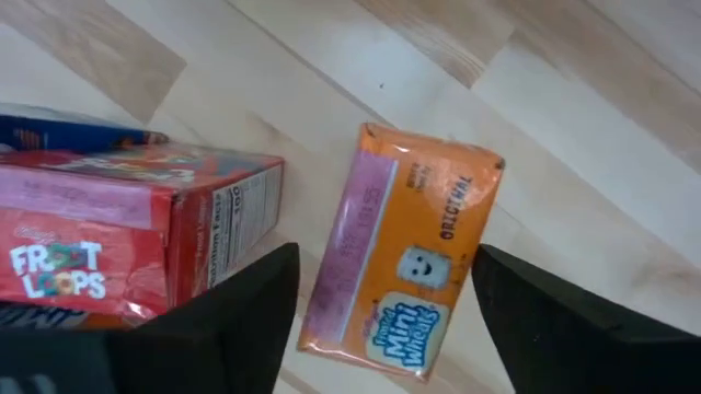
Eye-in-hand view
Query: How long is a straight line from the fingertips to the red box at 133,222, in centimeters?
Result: 7.5 cm
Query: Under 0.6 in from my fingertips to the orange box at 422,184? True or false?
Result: false
